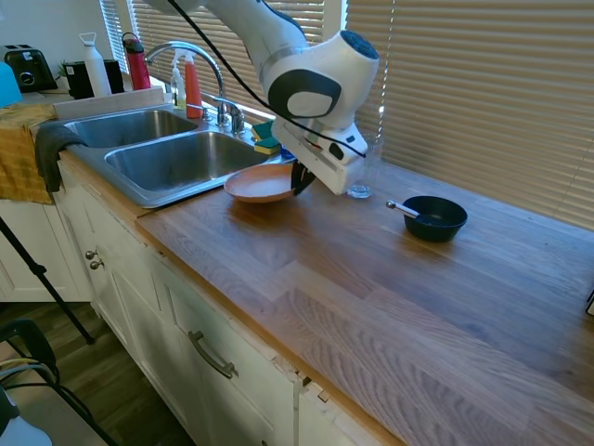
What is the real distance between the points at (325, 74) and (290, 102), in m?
0.062
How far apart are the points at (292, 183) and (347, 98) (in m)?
0.252
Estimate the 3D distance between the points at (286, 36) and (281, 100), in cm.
10.1
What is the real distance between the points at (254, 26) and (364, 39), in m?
0.163
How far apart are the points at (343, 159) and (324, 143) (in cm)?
4.3
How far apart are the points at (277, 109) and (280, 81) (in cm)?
4.3
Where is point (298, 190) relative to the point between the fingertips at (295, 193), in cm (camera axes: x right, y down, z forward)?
0.6, -0.4, -2.8
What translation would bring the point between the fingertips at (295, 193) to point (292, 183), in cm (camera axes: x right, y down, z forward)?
-0.6, -1.9, -2.6
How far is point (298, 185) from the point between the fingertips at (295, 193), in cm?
3.9
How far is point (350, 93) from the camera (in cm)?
55.4
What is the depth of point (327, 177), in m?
0.684
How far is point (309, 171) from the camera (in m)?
0.719
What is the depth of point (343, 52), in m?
0.513
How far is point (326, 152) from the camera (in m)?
0.643
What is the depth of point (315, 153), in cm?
68.0
